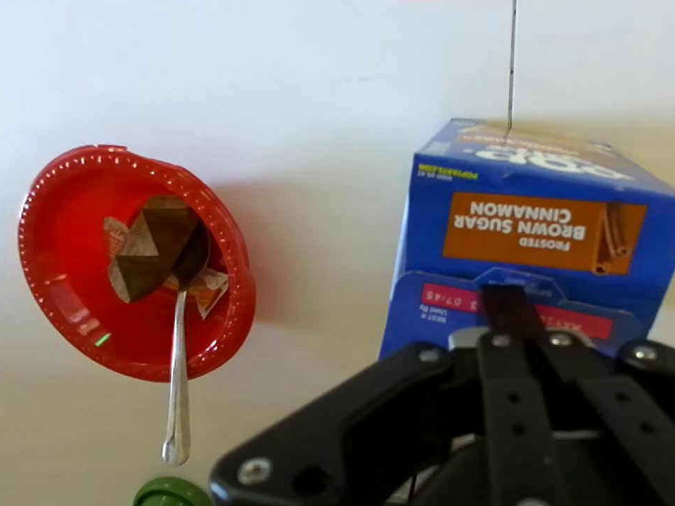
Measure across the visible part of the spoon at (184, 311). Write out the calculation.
Real size ≈ 14.5 cm
Edges: (170, 465), (193, 229)
Size in the image = √((193 - 170)² + (465 - 229)²) = 237 px
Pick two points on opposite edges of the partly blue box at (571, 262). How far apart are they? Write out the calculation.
Real size ≈ 8.5 cm
Edges: (401, 233), (670, 279)
Size in the image = √((670 - 401)² + (279 - 233)²) = 273 px
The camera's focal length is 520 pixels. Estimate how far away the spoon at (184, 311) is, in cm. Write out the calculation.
Distance = focal length × real size / size in the image = 520 × 14.5 / 237 = 31.8 cm
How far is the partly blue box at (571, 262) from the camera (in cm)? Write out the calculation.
Distance = focal length × real size / size in the image = 520 × 8.5 / 273 = 16.2 cm
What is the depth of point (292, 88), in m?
0.303
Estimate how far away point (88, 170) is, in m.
0.289
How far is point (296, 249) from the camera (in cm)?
33.7
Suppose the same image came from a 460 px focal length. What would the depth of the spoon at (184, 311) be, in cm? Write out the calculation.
Distance = focal length × real size / size in the image = 460 × 14.5 / 237 = 28.1 cm
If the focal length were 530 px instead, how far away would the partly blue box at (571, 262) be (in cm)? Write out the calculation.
Distance = focal length × real size / size in the image = 530 × 8.5 / 273 = 16.5 cm
